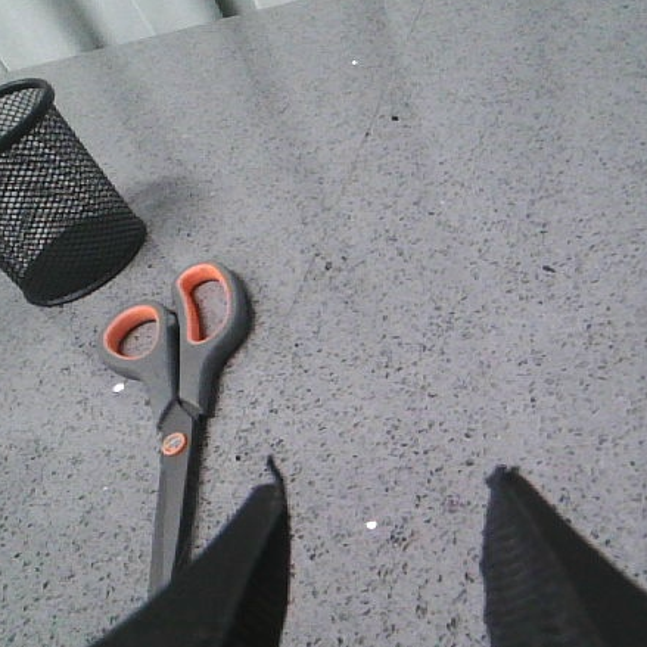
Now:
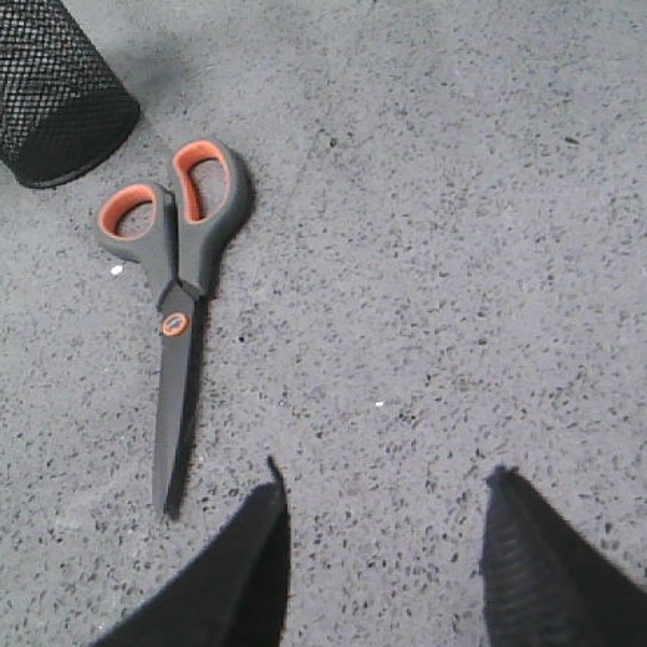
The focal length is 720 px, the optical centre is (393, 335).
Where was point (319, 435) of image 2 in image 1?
[311, 557]
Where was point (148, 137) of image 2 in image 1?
[153, 258]
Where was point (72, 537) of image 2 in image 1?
out of view
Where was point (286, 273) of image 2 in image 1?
[282, 392]
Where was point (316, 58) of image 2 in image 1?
[312, 186]
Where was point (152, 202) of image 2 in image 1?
[155, 321]
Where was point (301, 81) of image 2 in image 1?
[298, 208]
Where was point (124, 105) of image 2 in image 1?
[131, 227]
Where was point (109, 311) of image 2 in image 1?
[110, 429]
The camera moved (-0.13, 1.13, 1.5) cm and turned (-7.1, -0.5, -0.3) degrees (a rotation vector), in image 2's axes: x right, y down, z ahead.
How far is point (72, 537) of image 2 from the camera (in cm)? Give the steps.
In image 1: out of view, so can't triangulate
Depth by eye ~ 25.8 cm
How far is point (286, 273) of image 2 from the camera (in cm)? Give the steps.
In image 1: (282, 392)
Lens distortion: small
With the camera's turn undone = (282, 392) rotated by (7.1, 0.5, 0.3) degrees = (289, 302)
Shift in y = 302 - 273 = 29 px
Pixels from centre = 302 - 335 = -33 px
Depth = (focal length * move down - pixels from centre * move ahead) / shift = (720 * 1.13 - (-33) * 1.5) / 29 = (813.6 - (-49.5)) / 29 = 863.1 / 29 = 29.8 cm
